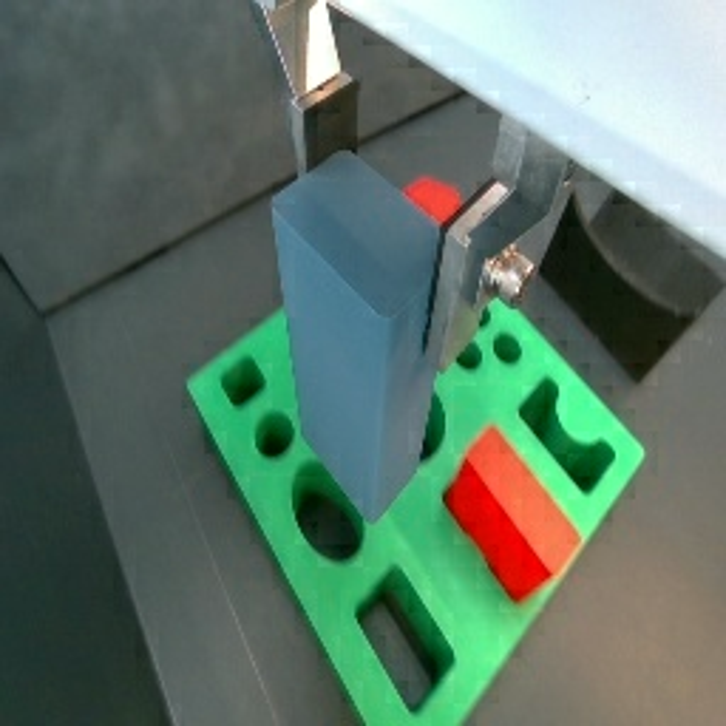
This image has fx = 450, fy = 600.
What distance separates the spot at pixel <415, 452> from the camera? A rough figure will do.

about 19 centimetres

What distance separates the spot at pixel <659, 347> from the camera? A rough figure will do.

about 36 centimetres

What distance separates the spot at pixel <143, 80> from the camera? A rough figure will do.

about 39 centimetres

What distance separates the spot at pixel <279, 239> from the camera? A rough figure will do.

about 14 centimetres

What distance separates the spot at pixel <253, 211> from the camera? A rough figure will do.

about 45 centimetres

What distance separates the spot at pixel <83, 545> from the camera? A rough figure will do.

about 28 centimetres

